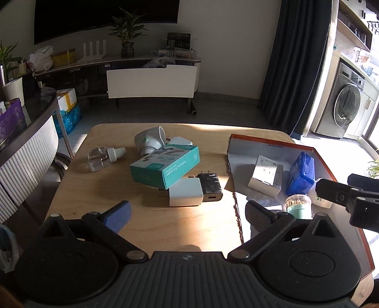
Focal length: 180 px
Estimate the physical length of the white plug located at (186, 196) from the picture. Report lengths in millimetres.
Answer:
58 millimeters.
the white plug located at (186, 196), width
Report lengths in millimetres.
Answer:
38 millimeters.
Nearer to camera: the white plug located at (186, 196), or the cardboard box located at (251, 146)?
Answer:
The white plug.
